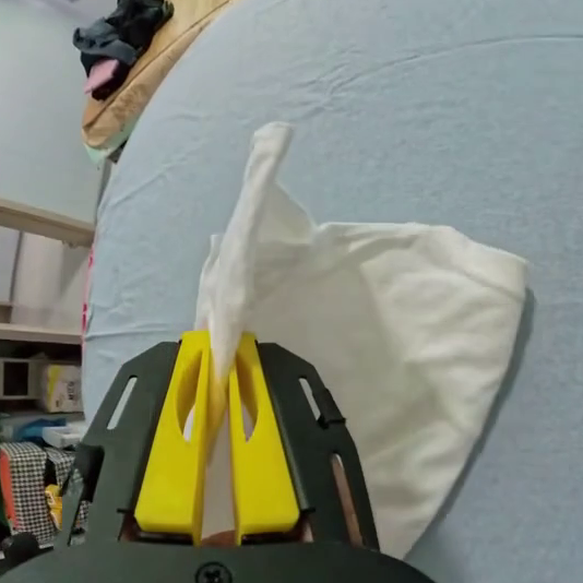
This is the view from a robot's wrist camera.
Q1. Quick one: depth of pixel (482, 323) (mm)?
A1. 255 millimetres

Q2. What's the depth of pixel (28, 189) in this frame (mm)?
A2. 2120 millimetres

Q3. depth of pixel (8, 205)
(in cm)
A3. 190.6 centimetres

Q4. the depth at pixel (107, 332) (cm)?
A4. 57.1 centimetres

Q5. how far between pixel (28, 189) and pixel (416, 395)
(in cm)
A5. 330.9 centimetres

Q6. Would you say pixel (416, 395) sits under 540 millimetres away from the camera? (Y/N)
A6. Y

